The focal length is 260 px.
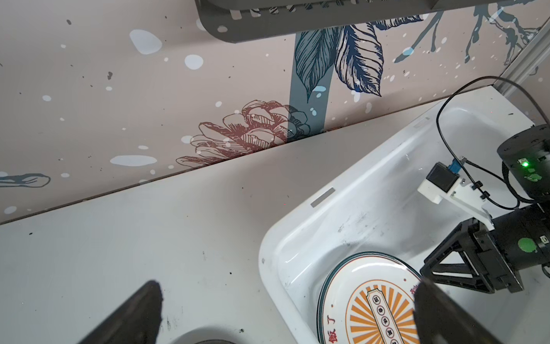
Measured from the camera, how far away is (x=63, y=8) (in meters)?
0.25

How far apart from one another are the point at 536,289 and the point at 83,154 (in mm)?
729

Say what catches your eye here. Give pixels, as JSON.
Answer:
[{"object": "bin", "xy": [287, 283]}]

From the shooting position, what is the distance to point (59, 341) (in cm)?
36.7

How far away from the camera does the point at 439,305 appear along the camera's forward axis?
3.24 inches

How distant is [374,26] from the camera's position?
41.1 cm

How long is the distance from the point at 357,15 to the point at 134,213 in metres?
0.43

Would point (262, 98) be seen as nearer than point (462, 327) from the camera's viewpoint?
No

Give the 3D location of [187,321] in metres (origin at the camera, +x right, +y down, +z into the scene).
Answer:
(-0.118, 0.185, 0.381)

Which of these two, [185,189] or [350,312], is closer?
[350,312]

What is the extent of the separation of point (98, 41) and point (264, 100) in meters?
0.24

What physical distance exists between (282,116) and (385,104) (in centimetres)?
26.4

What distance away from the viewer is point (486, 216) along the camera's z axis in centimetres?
33.0

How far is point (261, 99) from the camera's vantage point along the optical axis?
0.45m

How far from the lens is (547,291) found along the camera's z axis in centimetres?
40.4

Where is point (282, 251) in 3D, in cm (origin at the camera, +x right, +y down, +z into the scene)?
(0.9, 7.7, 28.7)

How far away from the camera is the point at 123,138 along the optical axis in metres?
0.41
